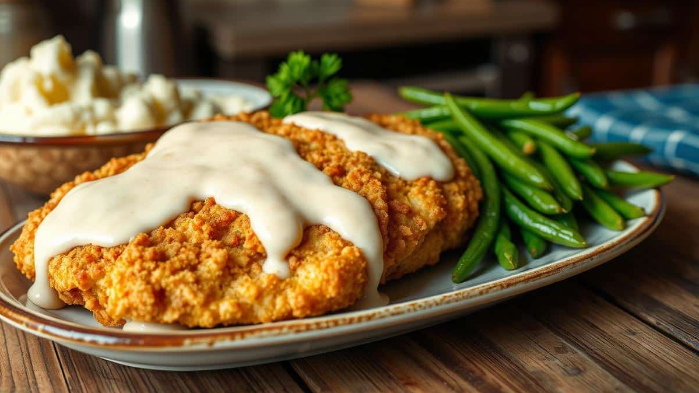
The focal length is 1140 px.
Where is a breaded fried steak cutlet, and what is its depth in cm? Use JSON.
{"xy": [234, 253], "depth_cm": 43.6}
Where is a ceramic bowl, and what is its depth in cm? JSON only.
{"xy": [70, 149], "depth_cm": 55.0}
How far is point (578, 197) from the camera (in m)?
0.500
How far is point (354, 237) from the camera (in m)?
0.440
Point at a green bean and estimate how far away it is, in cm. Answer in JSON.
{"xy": [494, 104], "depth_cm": 55.8}
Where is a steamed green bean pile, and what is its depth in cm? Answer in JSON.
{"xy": [531, 171], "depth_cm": 50.6}
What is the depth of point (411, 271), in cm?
46.9
